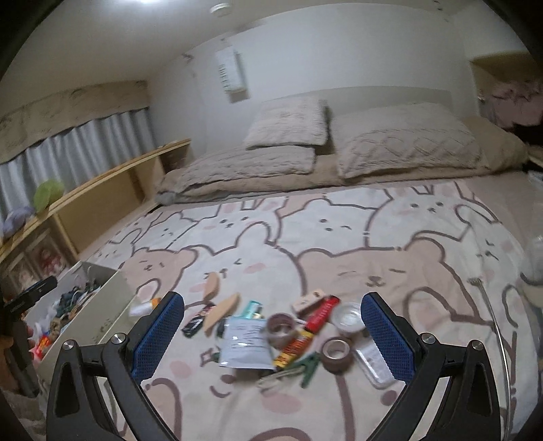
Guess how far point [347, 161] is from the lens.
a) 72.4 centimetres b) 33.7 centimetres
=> a
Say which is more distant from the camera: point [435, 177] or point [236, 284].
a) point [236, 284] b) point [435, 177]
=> b
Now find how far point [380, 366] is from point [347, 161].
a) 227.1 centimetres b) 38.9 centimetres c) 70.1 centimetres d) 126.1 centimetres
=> c
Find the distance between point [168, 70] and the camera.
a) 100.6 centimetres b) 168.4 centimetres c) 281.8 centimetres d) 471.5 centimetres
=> a
